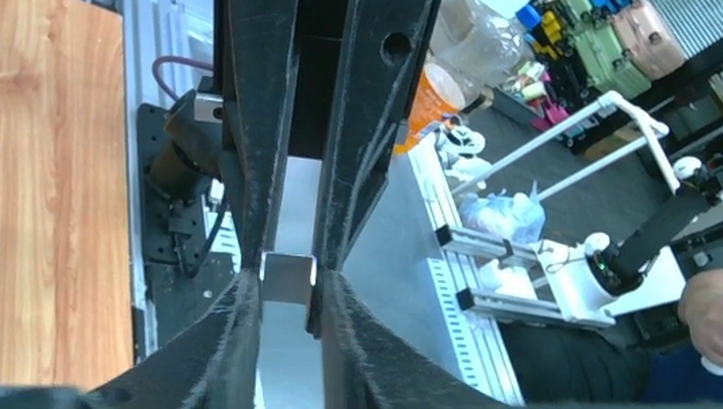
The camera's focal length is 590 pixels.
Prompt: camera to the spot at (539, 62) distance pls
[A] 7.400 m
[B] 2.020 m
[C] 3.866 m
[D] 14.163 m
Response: C

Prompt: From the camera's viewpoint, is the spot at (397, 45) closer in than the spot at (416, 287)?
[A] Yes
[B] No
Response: A

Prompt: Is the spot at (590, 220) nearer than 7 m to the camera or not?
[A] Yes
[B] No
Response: A

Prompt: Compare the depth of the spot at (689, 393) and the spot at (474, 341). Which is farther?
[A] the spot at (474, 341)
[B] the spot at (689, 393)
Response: B

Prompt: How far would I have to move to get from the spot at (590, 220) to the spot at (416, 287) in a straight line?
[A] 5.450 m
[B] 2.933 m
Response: B

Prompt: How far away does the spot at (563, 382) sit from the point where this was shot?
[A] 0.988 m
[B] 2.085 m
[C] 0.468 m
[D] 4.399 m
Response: A

